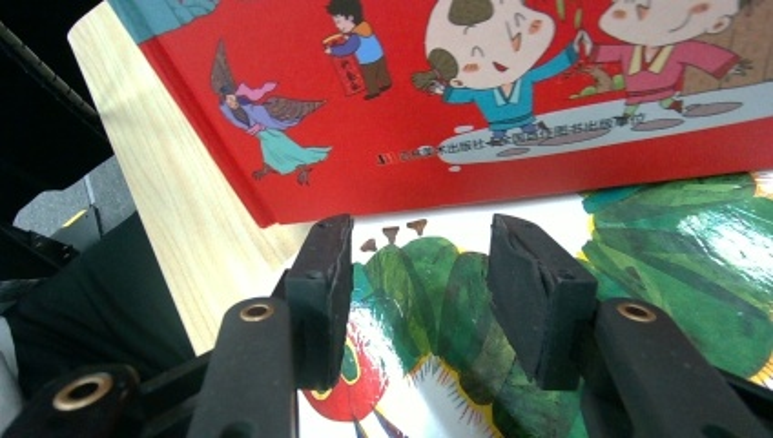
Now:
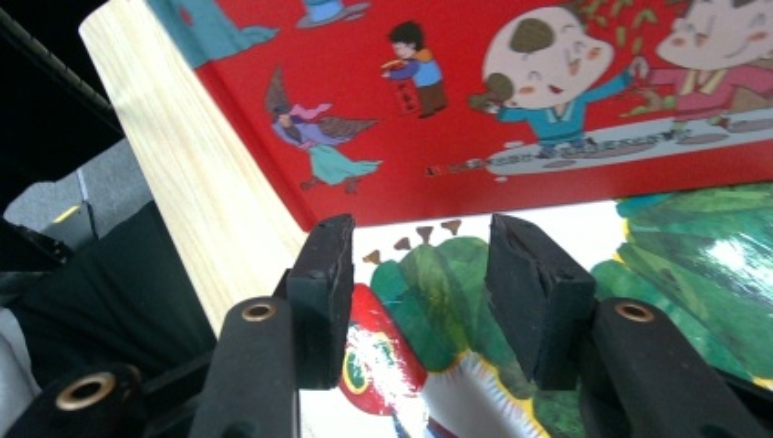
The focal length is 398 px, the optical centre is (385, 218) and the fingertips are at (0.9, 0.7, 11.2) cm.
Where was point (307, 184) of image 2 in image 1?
[259, 173]
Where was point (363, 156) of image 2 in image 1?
[313, 141]
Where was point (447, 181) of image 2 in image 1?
[400, 171]
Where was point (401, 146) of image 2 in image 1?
[350, 131]
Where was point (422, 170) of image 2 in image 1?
[373, 158]
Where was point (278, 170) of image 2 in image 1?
[229, 158]
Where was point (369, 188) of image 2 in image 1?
[321, 179]
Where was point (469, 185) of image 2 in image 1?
[422, 175]
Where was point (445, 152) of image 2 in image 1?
[395, 138]
